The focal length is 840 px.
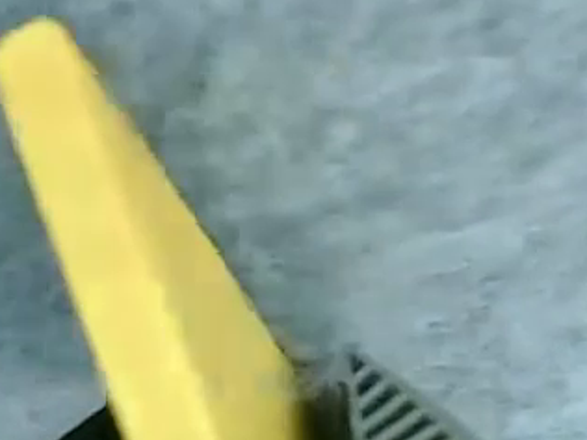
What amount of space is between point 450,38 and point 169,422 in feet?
0.150

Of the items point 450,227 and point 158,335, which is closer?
point 158,335

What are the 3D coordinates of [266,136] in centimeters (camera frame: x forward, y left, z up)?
(8.9, 0.3, 0.9)

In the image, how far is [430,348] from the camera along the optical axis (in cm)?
11.3

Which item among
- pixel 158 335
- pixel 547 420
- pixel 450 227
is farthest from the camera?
pixel 547 420

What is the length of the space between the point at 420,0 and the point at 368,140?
0.62 inches

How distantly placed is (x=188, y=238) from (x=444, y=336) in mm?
40

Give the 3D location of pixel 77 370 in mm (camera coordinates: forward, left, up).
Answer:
(109, 29, -20)

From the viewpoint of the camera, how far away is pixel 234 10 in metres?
0.079

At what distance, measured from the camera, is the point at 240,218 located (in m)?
0.095

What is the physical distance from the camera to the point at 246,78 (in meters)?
0.084

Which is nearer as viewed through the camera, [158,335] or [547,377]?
[158,335]

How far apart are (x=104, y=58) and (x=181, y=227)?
0.063 feet

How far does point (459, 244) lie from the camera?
10.1 centimetres

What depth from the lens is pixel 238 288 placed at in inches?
4.02

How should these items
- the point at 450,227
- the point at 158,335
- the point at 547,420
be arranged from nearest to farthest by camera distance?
the point at 158,335 < the point at 450,227 < the point at 547,420

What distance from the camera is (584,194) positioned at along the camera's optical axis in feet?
0.320

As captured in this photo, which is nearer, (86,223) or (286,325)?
(86,223)

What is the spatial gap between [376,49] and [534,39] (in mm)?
16

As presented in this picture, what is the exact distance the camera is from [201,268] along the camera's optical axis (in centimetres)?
9.0

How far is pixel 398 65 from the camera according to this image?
0.278 ft

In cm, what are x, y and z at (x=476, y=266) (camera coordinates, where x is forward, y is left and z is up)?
(10.3, -2.2, -0.6)
